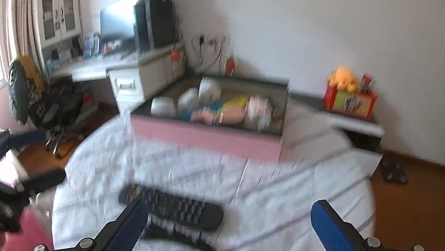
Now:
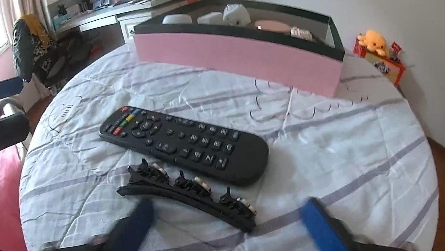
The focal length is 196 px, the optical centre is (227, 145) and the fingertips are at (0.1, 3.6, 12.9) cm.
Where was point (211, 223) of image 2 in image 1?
out of view
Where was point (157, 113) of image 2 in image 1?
[155, 190]
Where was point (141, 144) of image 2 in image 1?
[148, 209]
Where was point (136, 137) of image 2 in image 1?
[145, 205]
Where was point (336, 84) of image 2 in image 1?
[278, 155]
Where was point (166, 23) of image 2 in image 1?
[154, 114]
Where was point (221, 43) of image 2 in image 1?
[195, 133]
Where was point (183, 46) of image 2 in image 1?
[168, 131]
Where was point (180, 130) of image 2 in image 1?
[172, 202]
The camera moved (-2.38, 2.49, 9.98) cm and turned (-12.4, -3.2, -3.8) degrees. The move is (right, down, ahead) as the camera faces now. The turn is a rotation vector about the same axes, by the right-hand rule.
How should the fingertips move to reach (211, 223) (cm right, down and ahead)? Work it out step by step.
In image 1: out of view, so can't triangulate
Depth: about 10.8 cm
Right of the camera: about -0.9 cm
Down from the camera: about 4.5 cm
From the fingertips = (right, down, depth) - fingertips = (-0.9, 4.5, 10.8) - (0.1, 3.6, 12.9) = (-1.0, 0.9, -2.1) cm
Would the fingertips close on that exact spot? yes
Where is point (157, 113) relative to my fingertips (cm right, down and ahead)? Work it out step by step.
In image 1: (155, 190)
Lens distortion: too large to triangulate
Depth: about 16.0 cm
Right of the camera: about -6.1 cm
Down from the camera: about -2.8 cm
From the fingertips = (right, down, depth) - fingertips = (-6.1, -2.8, 16.0) - (0.1, 3.6, 12.9) = (-6.2, -6.4, 3.1) cm
Would the fingertips close on that exact spot? no
